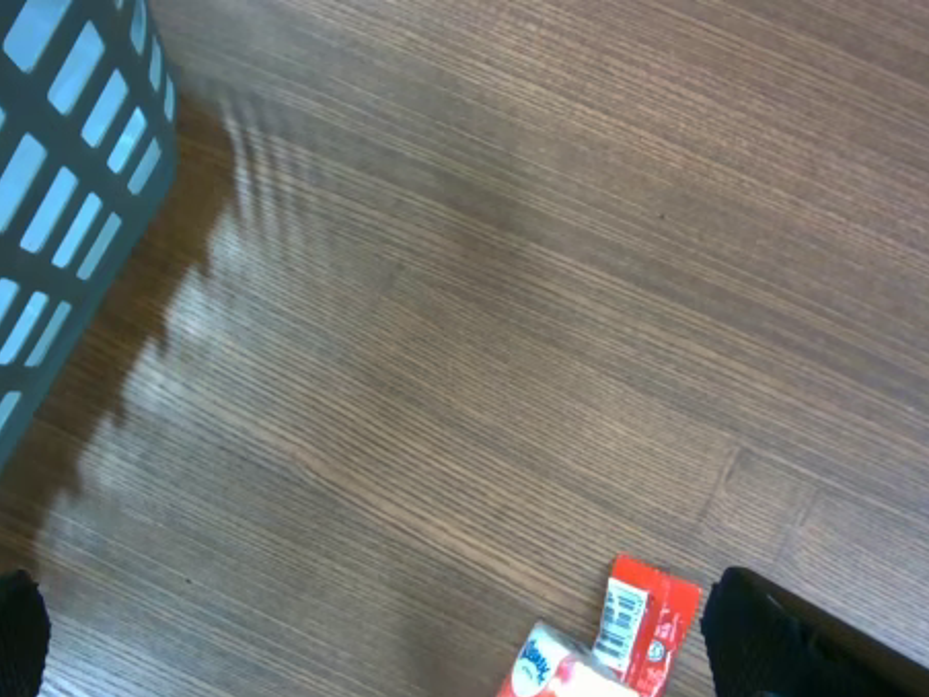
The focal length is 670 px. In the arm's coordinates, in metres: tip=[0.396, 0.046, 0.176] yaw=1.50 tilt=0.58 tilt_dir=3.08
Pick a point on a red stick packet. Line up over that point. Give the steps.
Red stick packet: at (650, 609)
Going straight down, the gripper lands at: (381, 508)
Gap right in the picture ≈ 0.110 m
Gap up in the picture ≈ -0.039 m
Picture right, in the arm's axes = (cos(yaw), sin(yaw)) = (cos(1.50), sin(1.50)) = (0.071, 0.997)
Picture up, in the arm's axes = (-sin(yaw), cos(yaw)) = (-0.997, 0.071)
Move = gap right · picture right + gap up · picture up = 0.110 · (0.071, 0.997) + (-0.039) · (-0.997, 0.071) = (0.047, 0.107) m
Target = tip + move = (0.396, 0.046) + (0.047, 0.107) = (0.443, 0.153) m
Distance to move = √(0.047² + 0.107²) = 0.117 m
Already lined up (within 0.02 m)? 0.117 ≥ 0.02, so no
